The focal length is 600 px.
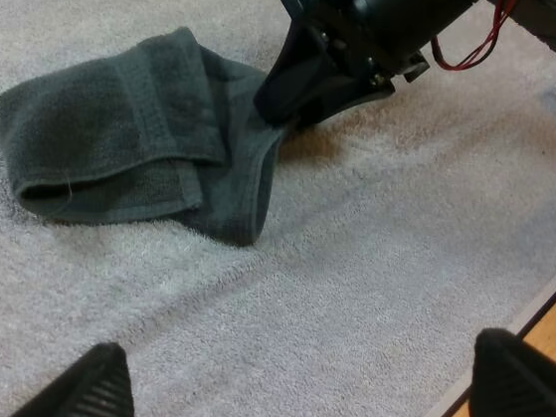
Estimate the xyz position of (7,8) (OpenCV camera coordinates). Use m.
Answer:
(-0.208, -0.154, 0.475)

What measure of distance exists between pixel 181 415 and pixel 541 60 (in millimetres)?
503

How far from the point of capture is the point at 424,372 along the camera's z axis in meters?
0.37

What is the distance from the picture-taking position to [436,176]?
0.47 m

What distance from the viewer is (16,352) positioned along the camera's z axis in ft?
1.04

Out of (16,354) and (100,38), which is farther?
(100,38)

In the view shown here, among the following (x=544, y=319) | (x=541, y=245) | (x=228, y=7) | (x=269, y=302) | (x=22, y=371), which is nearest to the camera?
(x=22, y=371)

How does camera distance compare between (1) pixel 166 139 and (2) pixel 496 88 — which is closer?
(1) pixel 166 139

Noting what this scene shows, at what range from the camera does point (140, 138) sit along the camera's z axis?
0.39 metres

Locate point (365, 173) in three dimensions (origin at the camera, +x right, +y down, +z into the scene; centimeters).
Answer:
(6.6, -2.6, 45.8)

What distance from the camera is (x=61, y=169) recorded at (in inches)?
14.30

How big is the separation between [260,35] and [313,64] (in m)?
0.18

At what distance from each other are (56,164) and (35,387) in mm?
129

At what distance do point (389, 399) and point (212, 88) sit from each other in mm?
257

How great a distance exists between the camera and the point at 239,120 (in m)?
0.45

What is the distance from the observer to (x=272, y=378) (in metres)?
0.34

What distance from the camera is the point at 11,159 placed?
357mm

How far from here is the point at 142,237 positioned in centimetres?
37.7

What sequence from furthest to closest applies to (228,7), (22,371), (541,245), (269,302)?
(228,7)
(541,245)
(269,302)
(22,371)

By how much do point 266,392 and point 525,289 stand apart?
20.7cm

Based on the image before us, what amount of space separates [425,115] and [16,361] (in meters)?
0.36

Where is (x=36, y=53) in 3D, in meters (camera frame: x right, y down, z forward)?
(-0.178, -0.114, 0.453)

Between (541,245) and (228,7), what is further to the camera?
(228,7)
